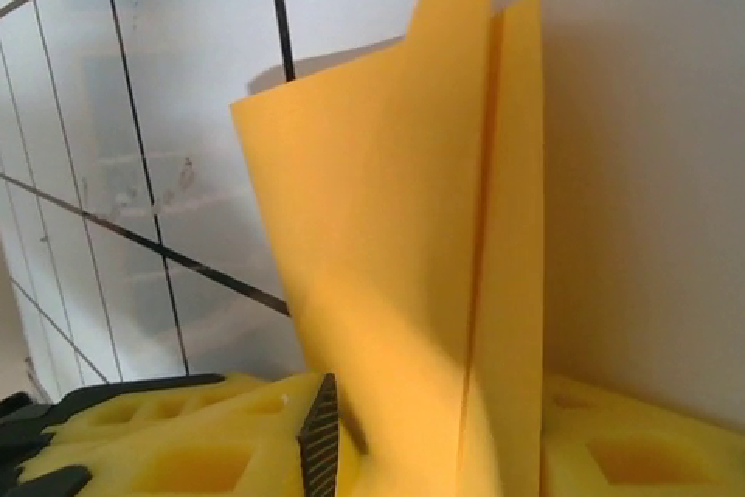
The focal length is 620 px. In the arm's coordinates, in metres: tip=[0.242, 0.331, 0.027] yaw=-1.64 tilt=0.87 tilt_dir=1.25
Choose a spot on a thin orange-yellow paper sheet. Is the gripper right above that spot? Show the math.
Thin orange-yellow paper sheet: at (396, 160)
Going straight down, the gripper lands at: (447, 386)
Gap right in the picture ≈ -0.009 m
Gap up in the picture ≈ 0.035 m
Picture right, in the arm's axes = (cos(yaw), sin(yaw)) = (cos(-1.64), sin(-1.64)) = (-0.069, -0.998)
Picture up, in the arm's axes = (-sin(yaw), cos(yaw)) = (0.998, -0.069)
Move = gap right × picture right + gap up × picture up = -0.009 × (-0.069, -0.998) + 0.035 × (0.998, -0.069) = (0.036, 0.007) m
New position = tip + move = (0.242, 0.331) + (0.036, 0.007) = (0.278, 0.338) m
Length of the move = √(0.036² + 0.007²) = 0.037 m
Lined up (within 0.02 m)? 0.037 ≥ 0.02, so no
